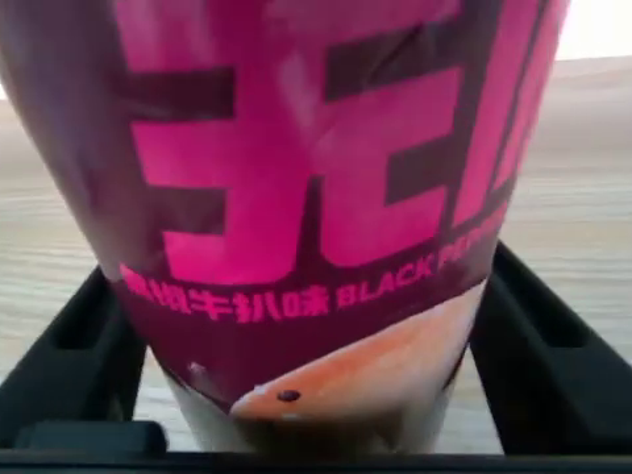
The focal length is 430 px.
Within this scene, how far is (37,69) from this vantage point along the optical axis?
0.131 feet

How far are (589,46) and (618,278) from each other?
0.235 meters

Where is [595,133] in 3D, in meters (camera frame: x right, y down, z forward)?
(0.160, -0.060, 0.262)

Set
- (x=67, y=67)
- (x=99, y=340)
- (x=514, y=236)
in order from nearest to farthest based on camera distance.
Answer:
(x=67, y=67) → (x=99, y=340) → (x=514, y=236)

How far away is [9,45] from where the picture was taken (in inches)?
1.56

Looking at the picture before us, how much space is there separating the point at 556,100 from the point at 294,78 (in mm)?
313

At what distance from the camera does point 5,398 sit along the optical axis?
6.3cm

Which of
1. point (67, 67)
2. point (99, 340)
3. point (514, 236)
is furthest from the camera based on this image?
point (514, 236)

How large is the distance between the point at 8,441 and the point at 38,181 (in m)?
0.263

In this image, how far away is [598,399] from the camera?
0.072 m

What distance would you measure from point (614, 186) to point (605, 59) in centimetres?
16.8

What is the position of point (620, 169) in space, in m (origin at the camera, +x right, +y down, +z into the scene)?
(0.156, -0.035, 0.236)

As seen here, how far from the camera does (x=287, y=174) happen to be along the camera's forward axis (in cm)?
4.3

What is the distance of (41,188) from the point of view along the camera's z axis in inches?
10.34

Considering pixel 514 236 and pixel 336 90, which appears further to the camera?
pixel 514 236

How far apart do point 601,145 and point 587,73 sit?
102 mm

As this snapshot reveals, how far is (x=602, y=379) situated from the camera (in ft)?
0.248

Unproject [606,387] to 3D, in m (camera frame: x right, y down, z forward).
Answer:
(0.047, 0.025, 0.074)

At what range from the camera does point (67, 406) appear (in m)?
0.064

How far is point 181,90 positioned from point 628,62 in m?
0.390

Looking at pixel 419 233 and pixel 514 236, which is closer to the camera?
pixel 419 233

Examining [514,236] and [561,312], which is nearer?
[561,312]

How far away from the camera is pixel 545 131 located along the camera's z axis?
0.272 metres
